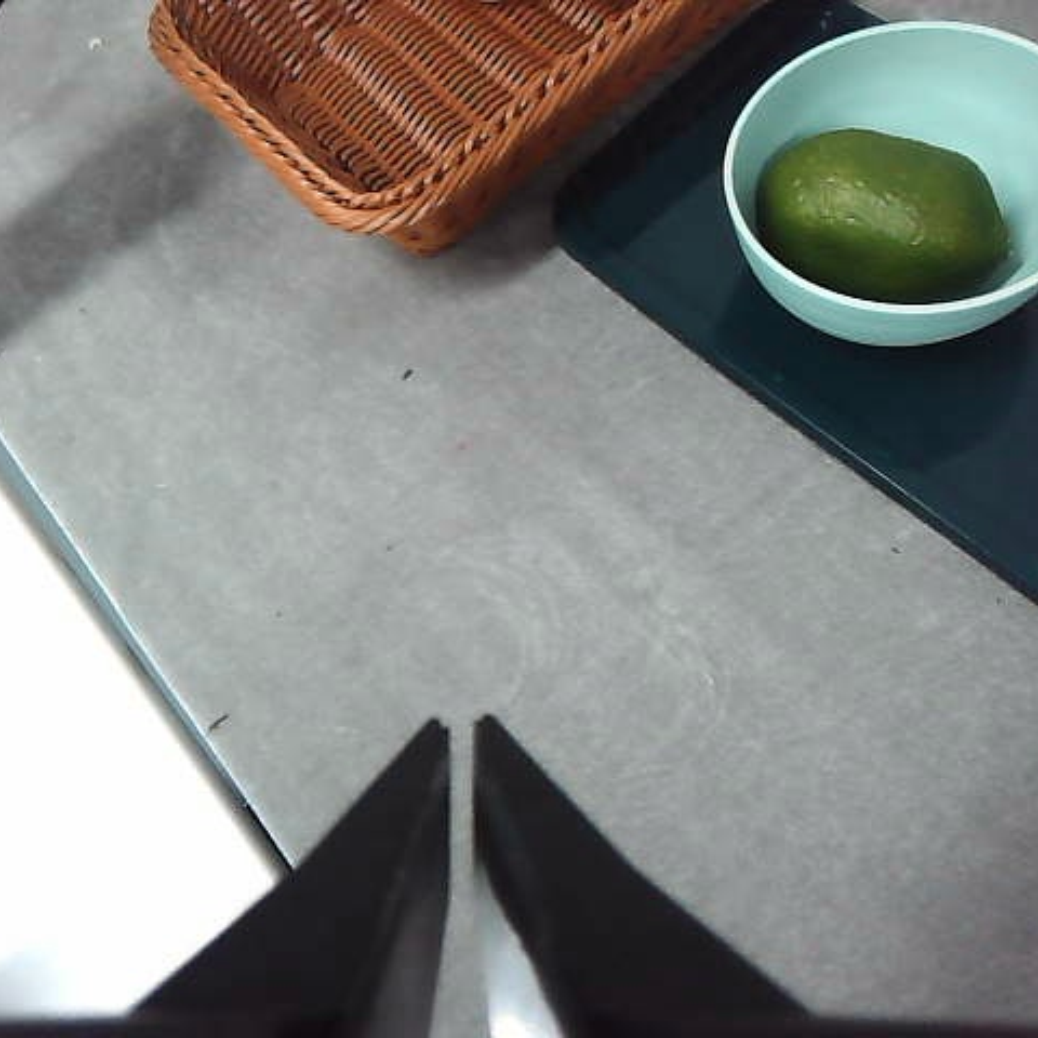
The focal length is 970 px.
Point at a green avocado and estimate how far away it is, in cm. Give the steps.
Pixel: (883, 217)
Endpoints: (757, 190), (1008, 244)
Size in pixels = √((1008 - 757)² + (244 - 190)²) = 257 px
Actual size ≈ 8.3 cm
Distance = focal length × actual size / size in pixels = 970 × 8.3 / 257 = 31.3 cm
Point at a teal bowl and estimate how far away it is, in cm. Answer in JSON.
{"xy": [980, 91], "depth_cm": 34.5}
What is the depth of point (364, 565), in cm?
37.4
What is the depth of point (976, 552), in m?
0.322
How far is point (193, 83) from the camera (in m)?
0.409
